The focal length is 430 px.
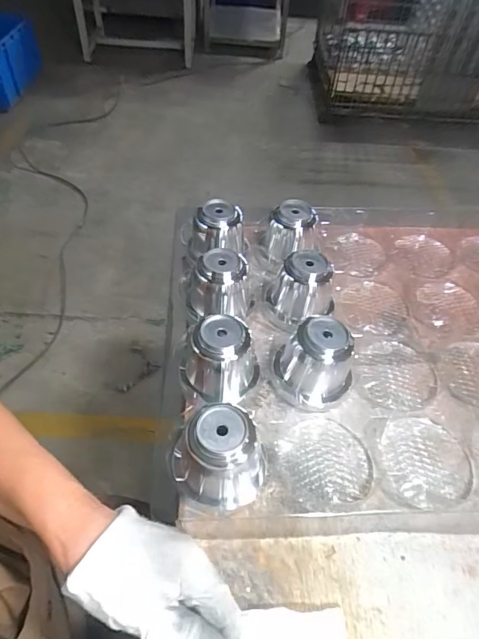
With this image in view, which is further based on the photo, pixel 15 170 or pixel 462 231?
pixel 15 170

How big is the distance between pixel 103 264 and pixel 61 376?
0.562 meters

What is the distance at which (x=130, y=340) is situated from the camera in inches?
55.48

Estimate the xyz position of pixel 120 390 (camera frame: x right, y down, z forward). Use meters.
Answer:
(-0.360, 0.216, 1.297)

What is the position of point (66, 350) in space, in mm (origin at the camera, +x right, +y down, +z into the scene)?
(-556, 101, 1374)

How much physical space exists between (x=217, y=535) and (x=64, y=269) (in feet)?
4.980

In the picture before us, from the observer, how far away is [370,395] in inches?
19.54

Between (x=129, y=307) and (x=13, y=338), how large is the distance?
383mm

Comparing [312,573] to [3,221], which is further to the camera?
[3,221]

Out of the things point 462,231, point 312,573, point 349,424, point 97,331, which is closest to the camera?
point 312,573

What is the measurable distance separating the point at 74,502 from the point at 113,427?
3.274ft

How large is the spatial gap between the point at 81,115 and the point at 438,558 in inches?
102.56

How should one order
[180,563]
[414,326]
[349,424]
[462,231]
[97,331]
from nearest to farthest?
[180,563] → [349,424] → [414,326] → [462,231] → [97,331]

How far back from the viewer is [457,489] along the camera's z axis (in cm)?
43.0

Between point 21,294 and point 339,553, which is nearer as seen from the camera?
point 339,553

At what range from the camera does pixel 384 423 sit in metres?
0.472

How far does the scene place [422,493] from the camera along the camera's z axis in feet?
1.388

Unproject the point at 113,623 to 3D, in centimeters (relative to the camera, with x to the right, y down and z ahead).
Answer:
(-7.0, 17.0, 23.9)

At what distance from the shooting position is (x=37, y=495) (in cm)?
27.4

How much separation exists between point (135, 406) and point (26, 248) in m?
0.969

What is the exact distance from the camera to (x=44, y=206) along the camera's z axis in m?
1.921

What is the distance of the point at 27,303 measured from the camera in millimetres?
1548

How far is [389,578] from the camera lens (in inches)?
14.87
